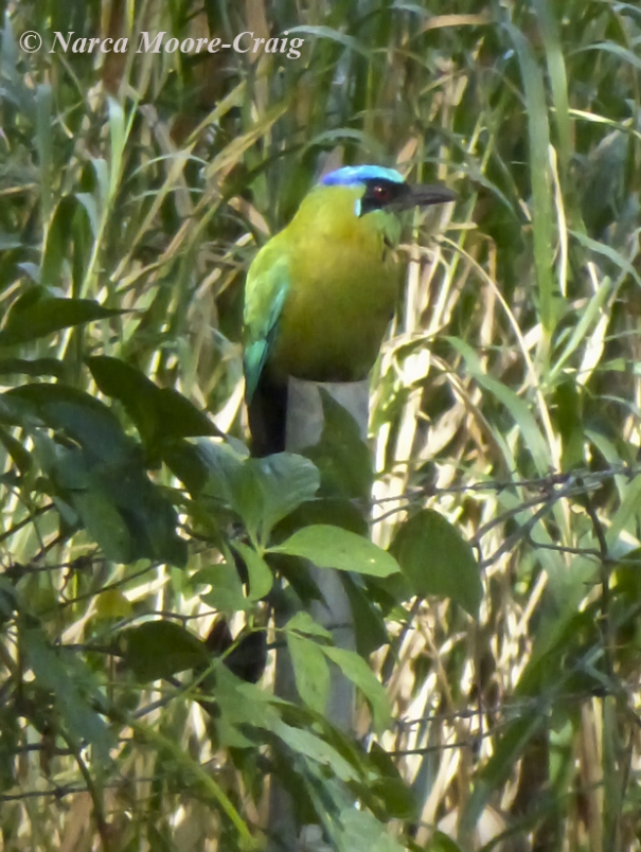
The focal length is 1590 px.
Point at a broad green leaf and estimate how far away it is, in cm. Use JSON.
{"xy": [540, 172], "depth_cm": 108.7}
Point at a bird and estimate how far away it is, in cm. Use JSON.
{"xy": [323, 291], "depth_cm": 118.4}
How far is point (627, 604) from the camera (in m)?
1.076
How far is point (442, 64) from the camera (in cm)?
129.3
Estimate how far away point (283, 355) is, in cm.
117.3
